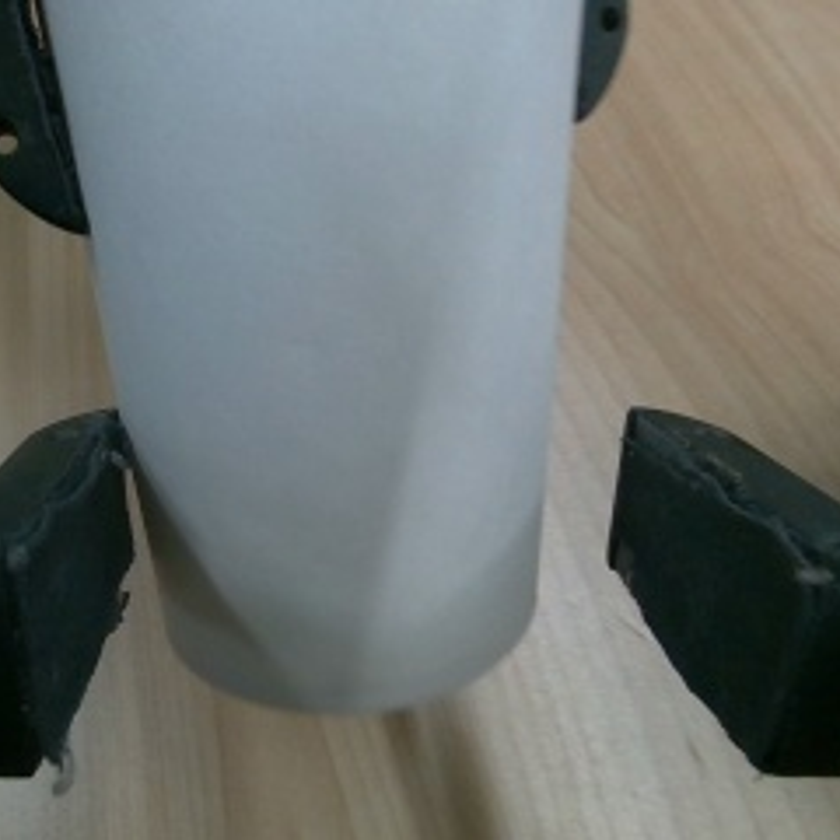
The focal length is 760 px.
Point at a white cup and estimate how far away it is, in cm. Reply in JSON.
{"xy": [323, 138], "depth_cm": 6.5}
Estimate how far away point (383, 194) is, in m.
0.07
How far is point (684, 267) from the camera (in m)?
0.21
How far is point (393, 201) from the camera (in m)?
0.07
